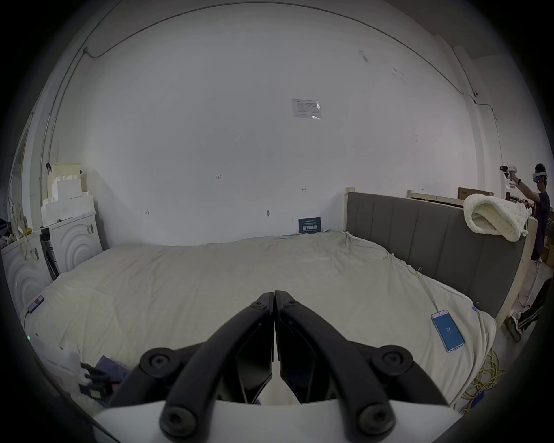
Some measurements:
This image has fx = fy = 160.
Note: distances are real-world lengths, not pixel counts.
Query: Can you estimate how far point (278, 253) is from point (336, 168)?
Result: 31.4 inches or so.
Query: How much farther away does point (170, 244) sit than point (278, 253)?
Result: Point (170, 244) is farther by 9.5 inches.
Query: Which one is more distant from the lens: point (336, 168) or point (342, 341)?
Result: The farther one is point (336, 168).
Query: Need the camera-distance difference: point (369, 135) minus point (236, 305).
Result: Point (369, 135) is farther by 26.3 inches.
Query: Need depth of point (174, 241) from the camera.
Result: The camera is 43.8 inches from point (174, 241).
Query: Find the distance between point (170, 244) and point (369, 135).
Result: That's roughly 73.8 inches.
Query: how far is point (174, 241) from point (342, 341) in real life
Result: Somewhere around 53.2 inches.
